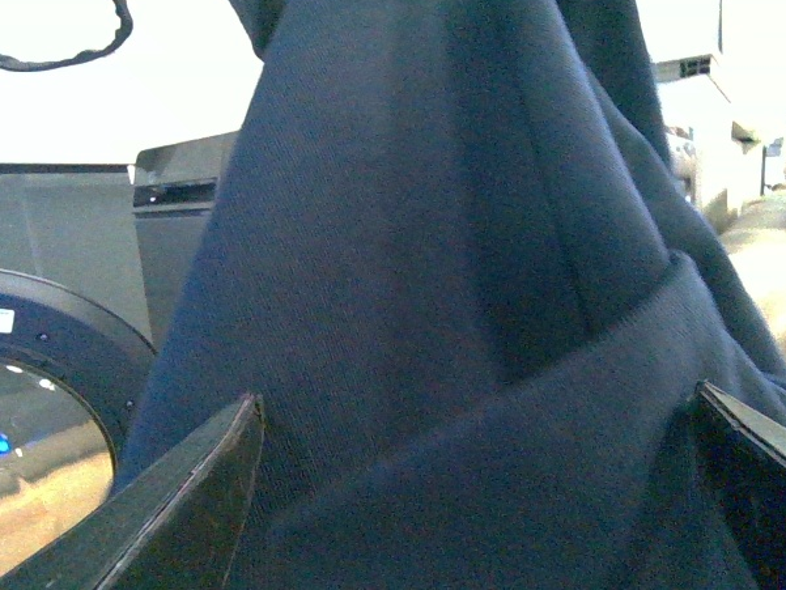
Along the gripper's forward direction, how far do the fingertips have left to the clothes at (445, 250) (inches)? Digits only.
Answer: 1.1
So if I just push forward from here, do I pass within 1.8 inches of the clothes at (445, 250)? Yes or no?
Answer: yes
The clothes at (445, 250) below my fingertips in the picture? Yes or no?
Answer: no
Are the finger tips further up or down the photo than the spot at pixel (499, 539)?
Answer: up
